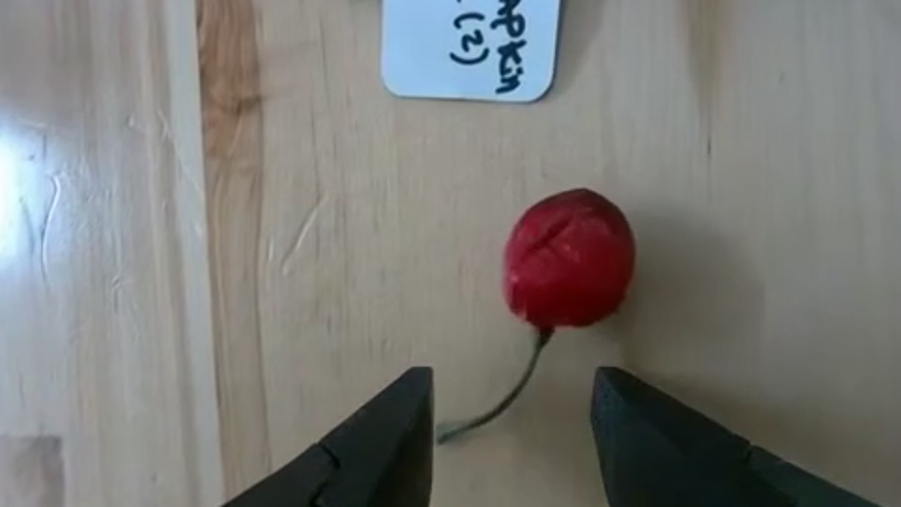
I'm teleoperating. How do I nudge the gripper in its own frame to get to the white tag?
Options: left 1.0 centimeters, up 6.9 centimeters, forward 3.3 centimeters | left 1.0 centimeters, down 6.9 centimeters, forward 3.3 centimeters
left 1.0 centimeters, up 6.9 centimeters, forward 3.3 centimeters
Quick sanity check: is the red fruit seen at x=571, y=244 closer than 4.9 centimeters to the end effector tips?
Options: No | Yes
Yes
